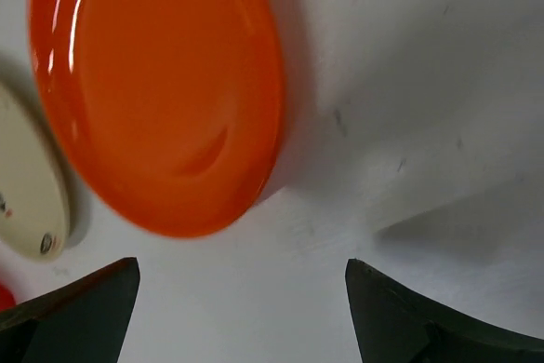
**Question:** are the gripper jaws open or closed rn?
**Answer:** open

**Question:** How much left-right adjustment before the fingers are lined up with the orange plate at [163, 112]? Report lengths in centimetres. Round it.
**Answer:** 4 cm left

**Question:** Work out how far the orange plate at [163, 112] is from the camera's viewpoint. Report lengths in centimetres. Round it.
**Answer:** about 18 cm

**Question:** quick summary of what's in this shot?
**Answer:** A glossy orange plate and part of a cream-colored item sit on a whitish surface, with two dark gripper fingers at the bottom and a bit of red at the left edge.

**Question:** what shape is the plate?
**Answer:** It's round, looking oval from this angle.

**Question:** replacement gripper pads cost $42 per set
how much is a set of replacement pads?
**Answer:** $42 per set

